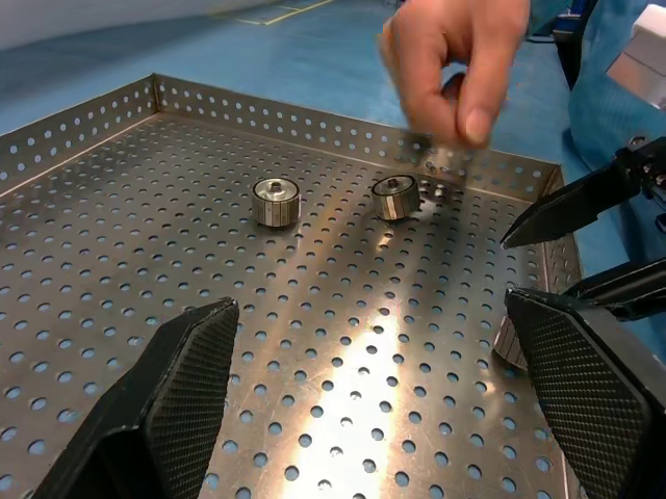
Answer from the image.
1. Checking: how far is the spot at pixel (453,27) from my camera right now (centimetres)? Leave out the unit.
21.2
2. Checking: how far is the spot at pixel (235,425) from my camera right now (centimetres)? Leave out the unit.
18.0
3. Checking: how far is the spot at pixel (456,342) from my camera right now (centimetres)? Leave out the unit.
22.6
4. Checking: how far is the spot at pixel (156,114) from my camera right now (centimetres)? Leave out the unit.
41.8
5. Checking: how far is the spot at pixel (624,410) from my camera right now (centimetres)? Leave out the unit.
6.4
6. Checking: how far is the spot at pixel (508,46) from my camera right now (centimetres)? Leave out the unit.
20.2
